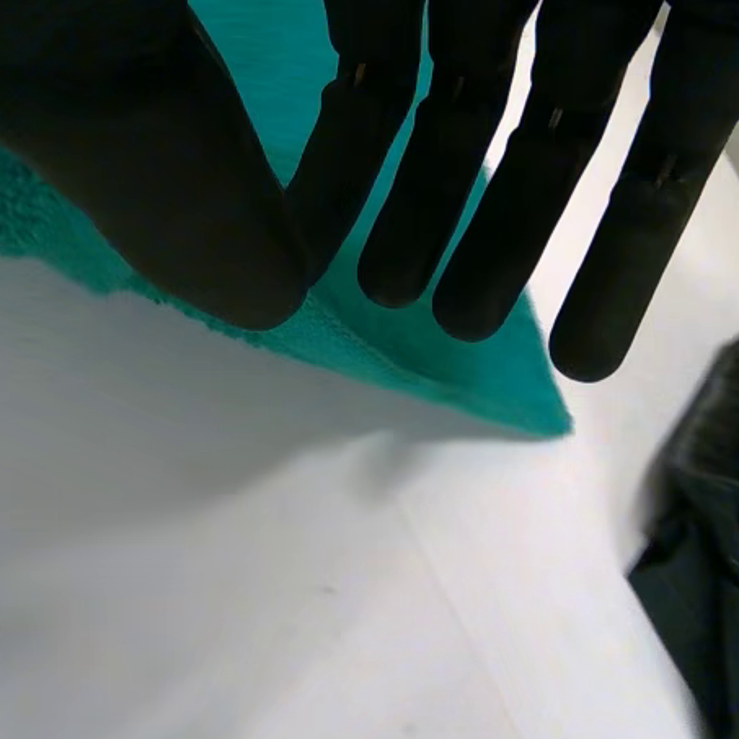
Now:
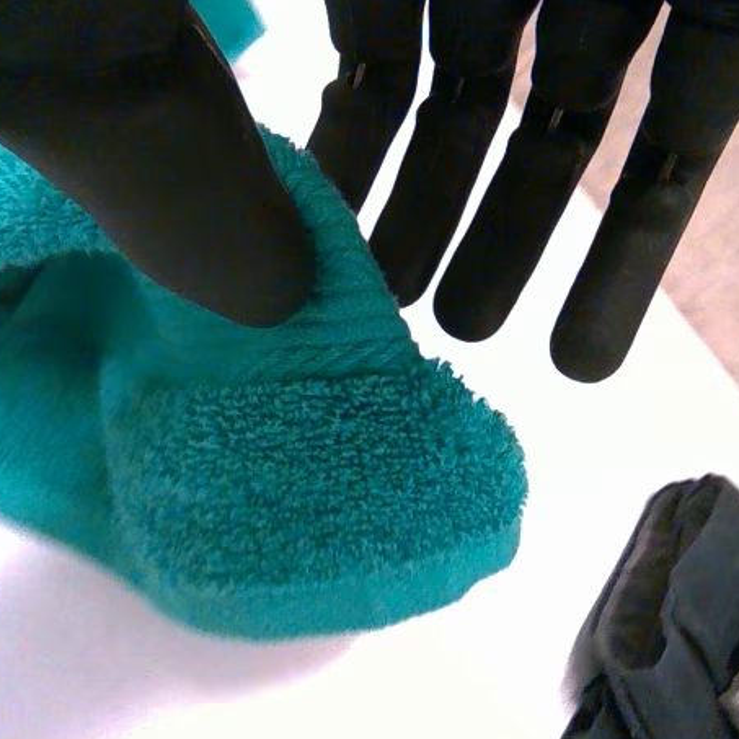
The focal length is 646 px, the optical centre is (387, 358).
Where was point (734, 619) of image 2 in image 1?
out of view
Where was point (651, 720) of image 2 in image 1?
out of view
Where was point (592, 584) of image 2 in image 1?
[665, 418]
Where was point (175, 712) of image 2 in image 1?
[162, 424]
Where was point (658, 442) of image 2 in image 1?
[728, 300]
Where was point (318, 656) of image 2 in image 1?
[358, 407]
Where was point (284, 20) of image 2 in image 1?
out of view
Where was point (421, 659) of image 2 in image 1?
[480, 445]
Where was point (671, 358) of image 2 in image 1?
out of view
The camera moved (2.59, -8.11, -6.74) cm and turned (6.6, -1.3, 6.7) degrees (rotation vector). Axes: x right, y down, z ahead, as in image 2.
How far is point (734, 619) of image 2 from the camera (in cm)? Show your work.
In image 1: out of view, so can't triangulate
Estimated depth: about 31.7 cm
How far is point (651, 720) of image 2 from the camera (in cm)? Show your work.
In image 1: out of view, so can't triangulate
Estimated depth: about 26.4 cm
